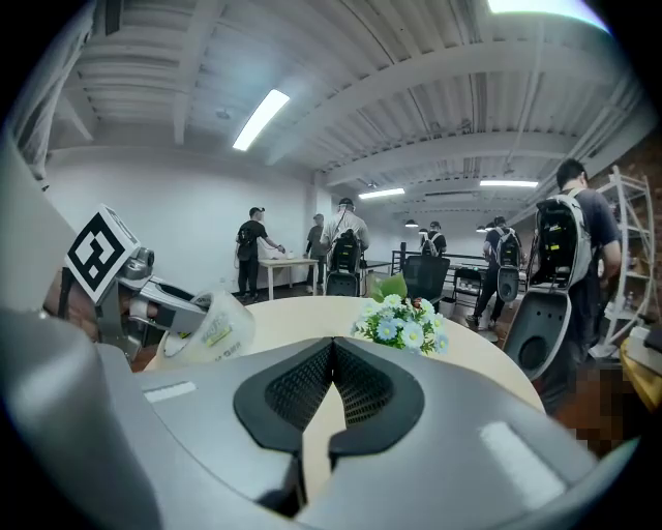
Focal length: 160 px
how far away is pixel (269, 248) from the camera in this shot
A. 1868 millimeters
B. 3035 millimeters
B
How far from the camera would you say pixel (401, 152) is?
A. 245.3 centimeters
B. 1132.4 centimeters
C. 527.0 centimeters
A
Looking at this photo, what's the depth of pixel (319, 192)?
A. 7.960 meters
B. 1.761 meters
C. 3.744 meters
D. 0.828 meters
C
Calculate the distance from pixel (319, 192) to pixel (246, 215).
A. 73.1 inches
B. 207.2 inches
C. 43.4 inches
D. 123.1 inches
A
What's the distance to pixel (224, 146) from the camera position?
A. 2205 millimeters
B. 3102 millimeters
A
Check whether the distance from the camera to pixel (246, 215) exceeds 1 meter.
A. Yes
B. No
A
